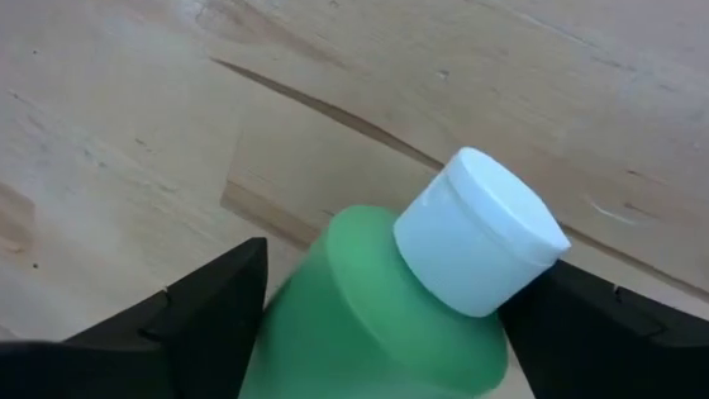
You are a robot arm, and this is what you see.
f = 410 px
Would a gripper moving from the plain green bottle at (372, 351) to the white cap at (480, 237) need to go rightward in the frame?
Yes
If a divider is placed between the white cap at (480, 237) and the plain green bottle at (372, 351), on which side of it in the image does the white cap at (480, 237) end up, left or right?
Right
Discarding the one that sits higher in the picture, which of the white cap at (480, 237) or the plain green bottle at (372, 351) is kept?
The plain green bottle
